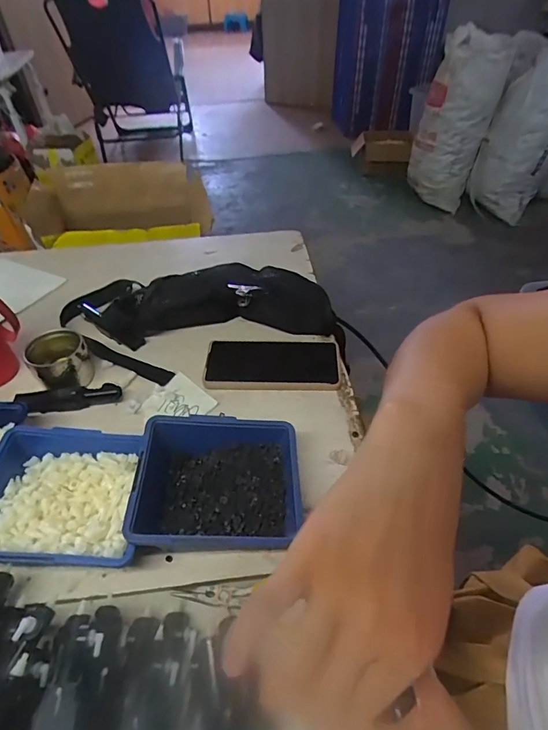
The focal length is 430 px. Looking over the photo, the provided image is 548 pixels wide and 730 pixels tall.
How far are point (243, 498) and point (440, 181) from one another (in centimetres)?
237.4

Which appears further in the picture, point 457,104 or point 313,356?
point 457,104

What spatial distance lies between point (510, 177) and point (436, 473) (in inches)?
102.50

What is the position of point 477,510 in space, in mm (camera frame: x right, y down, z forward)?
(524, 374, 1103)

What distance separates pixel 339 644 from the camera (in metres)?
0.170

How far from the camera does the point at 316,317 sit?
0.575 meters

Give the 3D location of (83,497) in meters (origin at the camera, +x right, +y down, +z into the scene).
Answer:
(-0.170, 0.119, 0.383)

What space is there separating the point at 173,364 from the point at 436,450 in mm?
392

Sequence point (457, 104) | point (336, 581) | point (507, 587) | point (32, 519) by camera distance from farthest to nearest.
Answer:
point (457, 104)
point (507, 587)
point (32, 519)
point (336, 581)

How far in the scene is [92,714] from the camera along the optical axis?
27.2cm

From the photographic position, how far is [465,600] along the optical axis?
0.429 meters

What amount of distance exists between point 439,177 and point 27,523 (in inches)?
95.79

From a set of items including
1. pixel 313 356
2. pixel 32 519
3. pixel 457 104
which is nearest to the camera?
pixel 32 519

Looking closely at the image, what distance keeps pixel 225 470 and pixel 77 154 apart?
1.743 metres

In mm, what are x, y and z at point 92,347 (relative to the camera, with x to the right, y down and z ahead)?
(-237, -22, 559)

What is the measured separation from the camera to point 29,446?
40.2 centimetres

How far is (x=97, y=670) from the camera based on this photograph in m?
0.289

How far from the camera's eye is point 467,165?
243.4 cm

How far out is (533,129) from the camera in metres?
2.227

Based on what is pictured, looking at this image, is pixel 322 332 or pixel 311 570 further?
pixel 322 332

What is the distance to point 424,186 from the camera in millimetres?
2209

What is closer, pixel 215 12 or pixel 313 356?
pixel 313 356

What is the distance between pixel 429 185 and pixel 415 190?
0.091 m
